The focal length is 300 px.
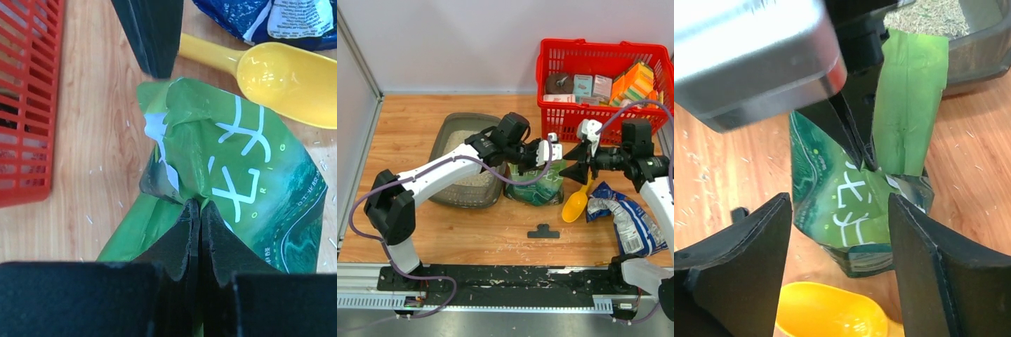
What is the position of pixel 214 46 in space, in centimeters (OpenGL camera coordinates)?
(4.6, 12.0, -29.5)

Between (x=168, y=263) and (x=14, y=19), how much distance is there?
338mm

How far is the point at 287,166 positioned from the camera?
16.0cm

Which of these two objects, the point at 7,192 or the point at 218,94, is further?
the point at 7,192

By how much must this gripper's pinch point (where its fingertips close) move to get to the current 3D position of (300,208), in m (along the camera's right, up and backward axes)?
(0.064, -0.005, -0.029)

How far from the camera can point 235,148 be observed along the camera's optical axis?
0.148m

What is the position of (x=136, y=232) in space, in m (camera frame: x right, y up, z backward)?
(-0.017, -0.036, -0.172)

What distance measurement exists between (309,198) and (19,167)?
0.280 m

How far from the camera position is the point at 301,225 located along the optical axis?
0.186m

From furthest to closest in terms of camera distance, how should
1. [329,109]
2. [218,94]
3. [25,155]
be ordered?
1. [25,155]
2. [329,109]
3. [218,94]

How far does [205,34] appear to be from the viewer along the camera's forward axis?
34.0 centimetres

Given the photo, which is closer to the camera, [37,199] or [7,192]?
[7,192]

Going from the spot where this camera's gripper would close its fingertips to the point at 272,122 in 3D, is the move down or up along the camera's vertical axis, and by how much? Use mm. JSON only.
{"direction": "up", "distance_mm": 42}

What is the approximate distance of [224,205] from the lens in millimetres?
153

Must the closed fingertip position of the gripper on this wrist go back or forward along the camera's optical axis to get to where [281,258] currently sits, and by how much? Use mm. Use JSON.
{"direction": "forward", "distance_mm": 32}

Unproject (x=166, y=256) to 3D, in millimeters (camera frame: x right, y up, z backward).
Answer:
(0, -24, -82)

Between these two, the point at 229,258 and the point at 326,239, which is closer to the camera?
the point at 229,258

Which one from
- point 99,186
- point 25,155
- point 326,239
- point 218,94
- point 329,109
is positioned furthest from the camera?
point 99,186

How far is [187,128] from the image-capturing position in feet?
0.454

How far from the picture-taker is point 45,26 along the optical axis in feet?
1.202

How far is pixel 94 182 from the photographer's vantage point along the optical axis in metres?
0.369

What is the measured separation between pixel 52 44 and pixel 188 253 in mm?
366

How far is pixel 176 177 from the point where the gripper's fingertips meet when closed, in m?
0.019

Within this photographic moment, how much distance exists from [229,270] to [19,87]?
319 millimetres

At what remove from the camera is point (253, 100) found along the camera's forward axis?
28.5cm

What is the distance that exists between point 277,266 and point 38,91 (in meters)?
0.310

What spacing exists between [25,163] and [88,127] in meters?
0.082
